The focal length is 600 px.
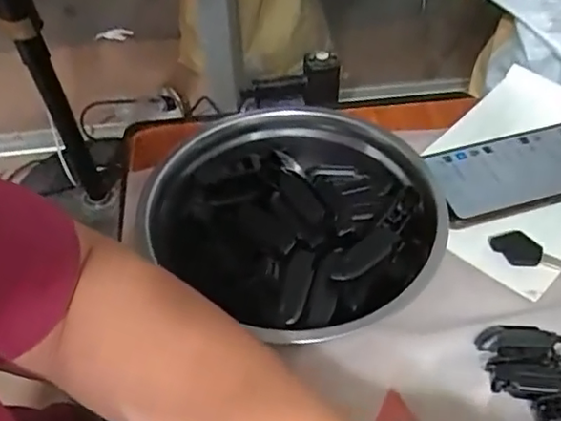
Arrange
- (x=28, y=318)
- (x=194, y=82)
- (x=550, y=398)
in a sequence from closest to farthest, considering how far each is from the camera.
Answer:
(x=28, y=318) → (x=550, y=398) → (x=194, y=82)

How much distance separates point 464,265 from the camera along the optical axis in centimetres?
43.9

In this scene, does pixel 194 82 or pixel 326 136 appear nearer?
pixel 326 136

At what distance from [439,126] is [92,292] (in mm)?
364

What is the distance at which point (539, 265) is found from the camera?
0.431 m

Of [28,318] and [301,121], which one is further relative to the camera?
[301,121]

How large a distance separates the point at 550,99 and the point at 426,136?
115mm

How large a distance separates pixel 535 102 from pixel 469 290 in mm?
210

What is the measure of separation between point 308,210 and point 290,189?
2.2cm

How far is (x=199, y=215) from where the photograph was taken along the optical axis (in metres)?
0.440

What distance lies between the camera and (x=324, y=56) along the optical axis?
1.199 metres

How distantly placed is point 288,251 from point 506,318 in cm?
15.5

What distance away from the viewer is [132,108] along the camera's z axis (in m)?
1.377

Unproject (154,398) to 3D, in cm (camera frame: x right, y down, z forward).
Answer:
(-5.4, 8.2, 26.1)

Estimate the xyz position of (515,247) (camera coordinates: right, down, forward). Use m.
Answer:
(0.175, 0.028, 0.440)

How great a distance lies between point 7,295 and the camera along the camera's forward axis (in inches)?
10.83

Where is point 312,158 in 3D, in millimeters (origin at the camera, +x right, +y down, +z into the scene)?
(26, -40, 472)

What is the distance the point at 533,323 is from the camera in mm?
397

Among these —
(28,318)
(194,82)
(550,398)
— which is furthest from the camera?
(194,82)

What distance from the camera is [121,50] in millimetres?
1677

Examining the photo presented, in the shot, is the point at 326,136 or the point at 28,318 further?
the point at 326,136

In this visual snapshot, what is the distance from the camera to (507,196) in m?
0.466

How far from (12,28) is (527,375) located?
2.773ft
